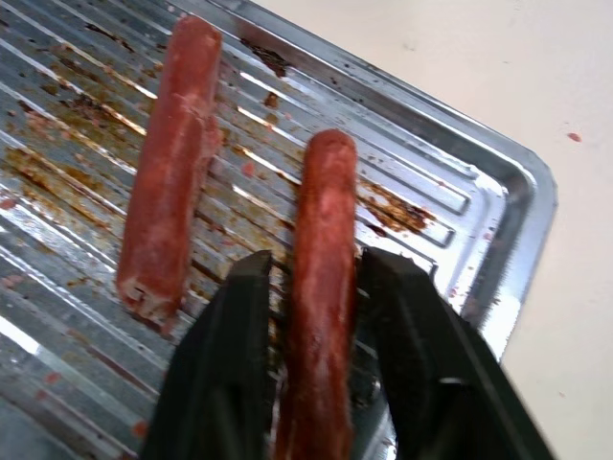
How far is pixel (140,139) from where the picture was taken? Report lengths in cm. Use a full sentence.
The z-distance from the camera to pixel (140,139) is 11.4cm.
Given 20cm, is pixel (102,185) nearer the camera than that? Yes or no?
Yes
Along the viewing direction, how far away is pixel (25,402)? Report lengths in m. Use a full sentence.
Measured from the camera, pixel (25,402) is 0.087m away.
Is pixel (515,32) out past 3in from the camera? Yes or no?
Yes
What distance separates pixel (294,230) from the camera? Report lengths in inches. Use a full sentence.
Looking through the camera, pixel (294,230) is about 4.3in away.
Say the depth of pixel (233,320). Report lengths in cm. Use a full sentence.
In this image, the depth of pixel (233,320) is roughly 6.8cm.
